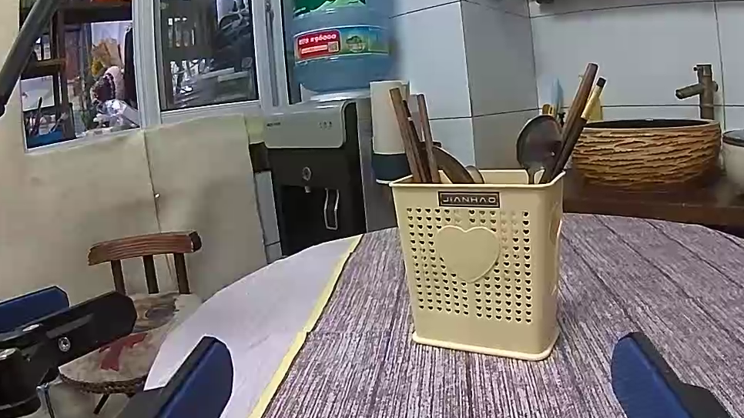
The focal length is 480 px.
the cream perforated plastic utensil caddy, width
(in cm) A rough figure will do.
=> 13 centimetres
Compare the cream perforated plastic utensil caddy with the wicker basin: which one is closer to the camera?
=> the cream perforated plastic utensil caddy
